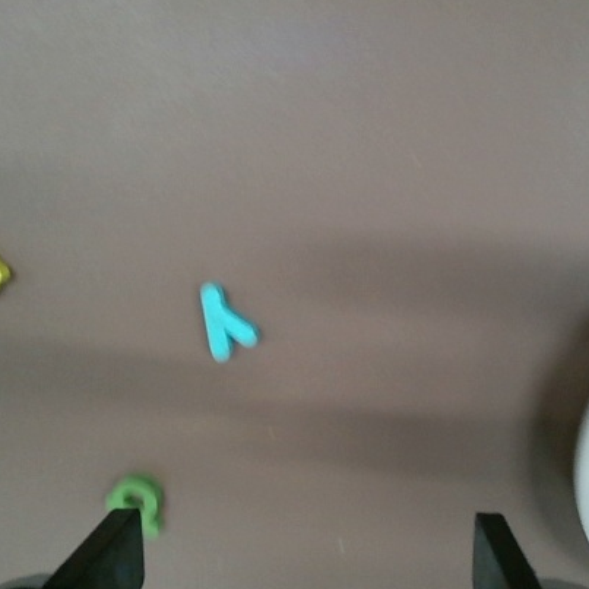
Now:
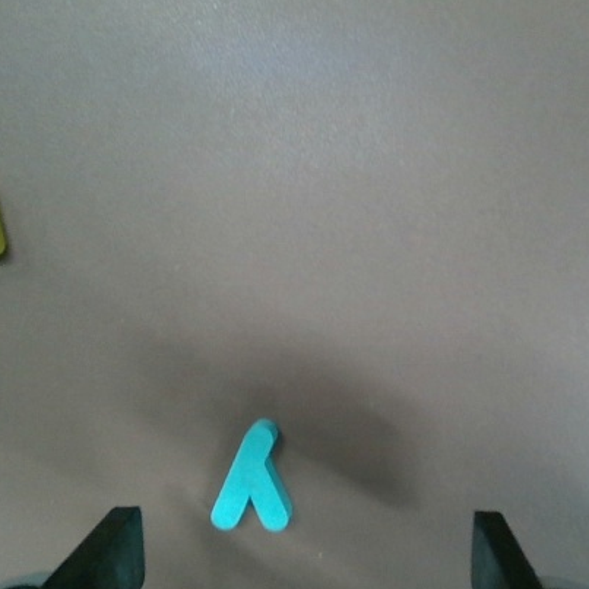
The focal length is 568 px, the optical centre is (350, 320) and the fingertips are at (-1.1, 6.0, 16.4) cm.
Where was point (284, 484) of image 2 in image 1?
[243, 314]
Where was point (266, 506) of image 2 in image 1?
[238, 332]
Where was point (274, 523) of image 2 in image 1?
[248, 341]
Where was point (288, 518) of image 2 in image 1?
[256, 334]
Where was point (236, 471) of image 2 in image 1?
[208, 318]
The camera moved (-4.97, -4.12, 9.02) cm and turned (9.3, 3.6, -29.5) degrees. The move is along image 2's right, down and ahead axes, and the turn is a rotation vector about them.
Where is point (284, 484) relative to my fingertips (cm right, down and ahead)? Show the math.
In image 1: (243, 314)
Lens distortion: small
With the camera's turn undone = (243, 314) rotated by (-9.3, -3.6, 29.5) degrees = (200, 341)
Shift in y = 341 − 484 = -143 px
Pixels from centre = 341 − 320 = 21 px
Depth = (focal length × move down − pixels from centre × move ahead) ÷ shift = (568 × (-4.12) − 21 × 9.02) ÷ (-143) = (-2340.16 − 189.42) ÷ (-143) = -2529.58 ÷ (-143) = 17.7 cm
Right of the camera = (x − centre x) × depth ÷ focal length = (284 − 350) × 17.7 ÷ 568 = -2.1 cm
Down from the camera = (y − centre y) × depth ÷ focal length = (484 − 320) × 17.7 ÷ 568 = 5.1 cm
From the fingertips = (right, down, depth) − fingertips = (-2.1, 5.1, 17.7) − (-1.1, 6.0, 16.4) = (-1.0, -0.9, 1.3) cm
Is that point where the fingertips would close? maybe
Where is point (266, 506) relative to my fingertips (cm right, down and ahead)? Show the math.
In image 1: (238, 332)
Lens distortion: small
With the camera's turn undone = (238, 332) rotated by (-9.3, -3.6, 29.5) degrees = (186, 354)
Shift in y = 354 − 506 = -152 px
Pixels from centre = 354 − 320 = 34 px
Depth = (focal length × move down − pixels from centre × move ahead) ÷ shift = (568 × (-4.12) − 34 × 9.02) ÷ (-152) = (-2340.16 − 306.68) ÷ (-152) = -2646.84 ÷ (-152) = 17.4 cm
Right of the camera = (x − centre x) × depth ÷ focal length = (266 − 350) × 17.4 ÷ 568 = -2.6 cm
Down from the camera = (y − centre y) × depth ÷ focal length = (506 − 320) × 17.4 ÷ 568 = 5.7 cm
From the fingertips = (right, down, depth) − fingertips = (-2.6, 5.7, 17.4) − (-1.1, 6.0, 16.4) = (-1.5, -0.3, 1.0) cm
Is that point where the fingertips would close? maybe
